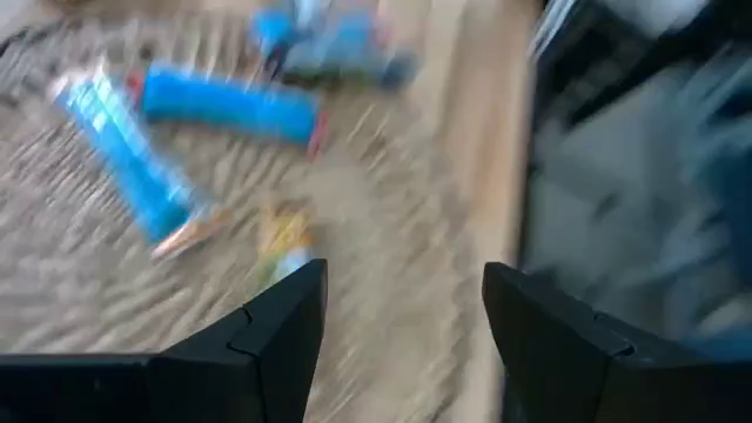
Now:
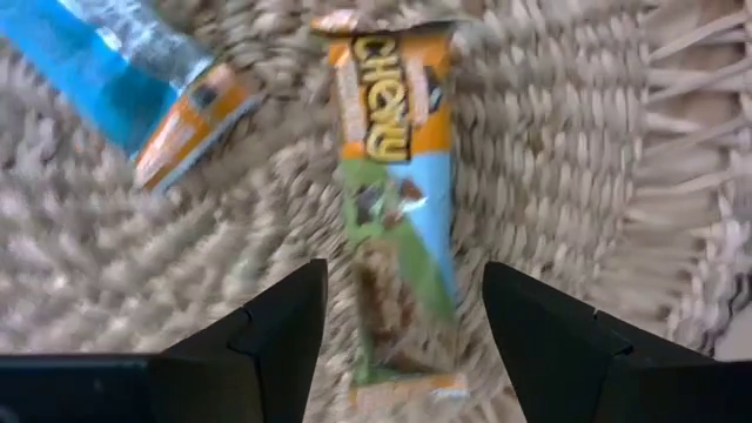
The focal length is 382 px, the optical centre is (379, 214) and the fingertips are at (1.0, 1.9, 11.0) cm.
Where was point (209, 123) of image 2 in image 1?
[196, 237]
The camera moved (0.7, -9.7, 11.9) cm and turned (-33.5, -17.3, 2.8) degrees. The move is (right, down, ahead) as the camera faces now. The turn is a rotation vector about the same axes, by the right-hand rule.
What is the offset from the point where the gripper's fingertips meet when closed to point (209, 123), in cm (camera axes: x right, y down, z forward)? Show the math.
Match in image 1: (196, 237)
Lens distortion: small
Corrected for the turn = (196, 237) rotated by (33.5, 17.3, -2.8) degrees = (307, 8)
Shift in y = 8 - 123 = -115 px
Pixels from centre = 8 - 214 = -206 px
Depth = (focal length * move down - pixels from centre * move ahead) / shift = (382 * (-9.7) - (-206) * 11.9) / (-115) = (-3705.4 - (-2451.4)) / (-115) = -1254 / (-115) = 10.9 cm
Right of the camera = (x - centre x) * depth / focal length = (209 - 379) * 10.9 / 382 = -4.9 cm
Down from the camera = (y - centre y) * depth / focal length = (123 - 214) * 10.9 / 382 = -2.6 cm
From the fingertips = (right, down, depth) - fingertips = (-4.9, -2.6, 10.9) - (1.0, 1.9, 11.0) = (-5.9, -4.5, -0.1) cm
Between the fingers? no
